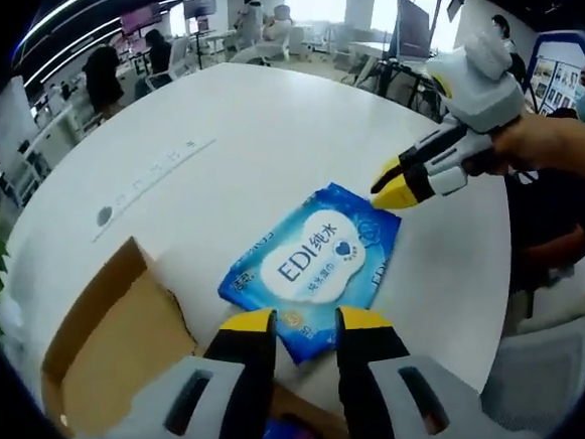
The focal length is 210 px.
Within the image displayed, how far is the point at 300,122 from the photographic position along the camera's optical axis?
39.4cm

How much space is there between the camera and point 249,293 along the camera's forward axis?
0.560 ft

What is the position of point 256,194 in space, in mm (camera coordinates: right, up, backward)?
(-49, 33, -282)

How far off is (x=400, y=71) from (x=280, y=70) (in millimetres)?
414

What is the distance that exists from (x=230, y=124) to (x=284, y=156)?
6.41 inches

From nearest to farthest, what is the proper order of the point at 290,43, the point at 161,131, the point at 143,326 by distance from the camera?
the point at 143,326 → the point at 161,131 → the point at 290,43

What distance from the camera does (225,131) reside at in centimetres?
37.7

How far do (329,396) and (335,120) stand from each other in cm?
45.5

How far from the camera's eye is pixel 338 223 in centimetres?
21.8

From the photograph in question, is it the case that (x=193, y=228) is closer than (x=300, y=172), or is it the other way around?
(x=193, y=228)

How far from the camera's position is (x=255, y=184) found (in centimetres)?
29.2

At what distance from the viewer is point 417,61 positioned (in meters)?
0.51

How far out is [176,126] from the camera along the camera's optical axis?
1.331 feet

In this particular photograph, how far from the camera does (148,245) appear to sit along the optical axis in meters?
0.23

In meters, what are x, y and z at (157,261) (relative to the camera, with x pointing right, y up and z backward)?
(-0.168, -0.052, -0.222)

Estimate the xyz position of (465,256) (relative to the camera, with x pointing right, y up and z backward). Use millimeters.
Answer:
(241, -54, -222)

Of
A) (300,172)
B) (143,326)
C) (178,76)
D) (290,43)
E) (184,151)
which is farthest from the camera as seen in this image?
(290,43)

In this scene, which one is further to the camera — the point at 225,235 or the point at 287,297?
the point at 225,235

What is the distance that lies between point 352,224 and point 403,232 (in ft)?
0.28

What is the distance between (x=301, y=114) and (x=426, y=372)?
461mm

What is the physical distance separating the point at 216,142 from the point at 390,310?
1.233 ft

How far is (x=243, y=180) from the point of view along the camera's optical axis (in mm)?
298

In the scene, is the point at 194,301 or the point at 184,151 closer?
the point at 194,301
